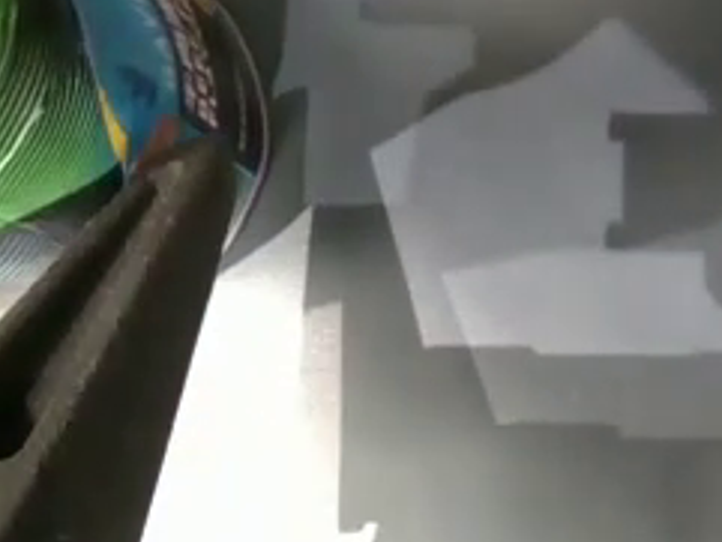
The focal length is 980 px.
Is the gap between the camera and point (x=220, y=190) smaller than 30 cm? Yes
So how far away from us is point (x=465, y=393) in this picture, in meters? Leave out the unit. 0.166
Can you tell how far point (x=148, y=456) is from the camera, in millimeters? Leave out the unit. 104
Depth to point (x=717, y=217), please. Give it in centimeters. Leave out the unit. 16.6
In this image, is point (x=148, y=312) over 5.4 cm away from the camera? Yes
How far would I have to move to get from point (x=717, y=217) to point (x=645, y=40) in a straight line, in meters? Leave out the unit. 0.035
